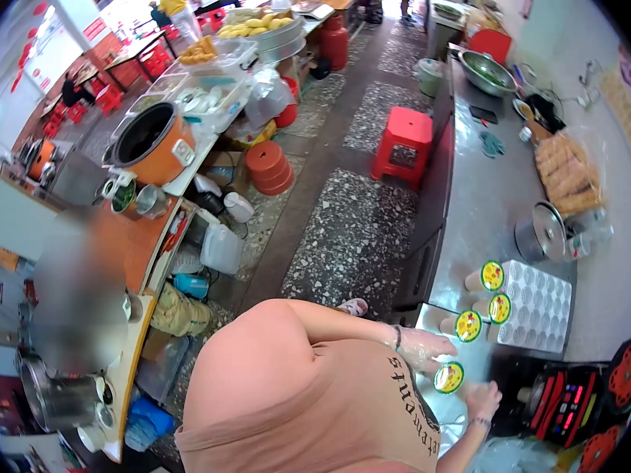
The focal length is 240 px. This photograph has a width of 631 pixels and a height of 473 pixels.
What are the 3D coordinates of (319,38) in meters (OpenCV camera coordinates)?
(0.064, -1.989, 1.833)

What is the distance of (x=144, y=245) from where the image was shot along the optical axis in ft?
2.777

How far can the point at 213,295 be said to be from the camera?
1.514 m

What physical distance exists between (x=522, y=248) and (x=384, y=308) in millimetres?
863

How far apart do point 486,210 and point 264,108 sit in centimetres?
113.9

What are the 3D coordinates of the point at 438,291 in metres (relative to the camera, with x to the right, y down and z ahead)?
(0.380, 0.168, 0.664)

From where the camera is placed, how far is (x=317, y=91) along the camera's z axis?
2042mm

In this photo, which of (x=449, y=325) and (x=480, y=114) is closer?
(x=449, y=325)

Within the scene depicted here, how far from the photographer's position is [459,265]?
26.87 inches

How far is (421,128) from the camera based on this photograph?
1297 mm

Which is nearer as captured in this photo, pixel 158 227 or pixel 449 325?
pixel 449 325

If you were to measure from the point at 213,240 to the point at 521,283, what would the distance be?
1433 millimetres

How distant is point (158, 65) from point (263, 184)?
127.08 inches

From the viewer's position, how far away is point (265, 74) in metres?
1.036

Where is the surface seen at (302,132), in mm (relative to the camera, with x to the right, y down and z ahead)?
(-98, -851, 1858)

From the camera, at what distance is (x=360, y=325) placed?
0.356m

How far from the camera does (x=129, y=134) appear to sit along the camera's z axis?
775 mm

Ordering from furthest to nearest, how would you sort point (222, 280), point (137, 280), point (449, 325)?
point (222, 280), point (137, 280), point (449, 325)

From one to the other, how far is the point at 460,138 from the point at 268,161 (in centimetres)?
112.5

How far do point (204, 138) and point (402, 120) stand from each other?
109.3 centimetres

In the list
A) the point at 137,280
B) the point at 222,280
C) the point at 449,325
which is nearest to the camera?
the point at 449,325

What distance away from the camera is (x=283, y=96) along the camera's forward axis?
1168 mm
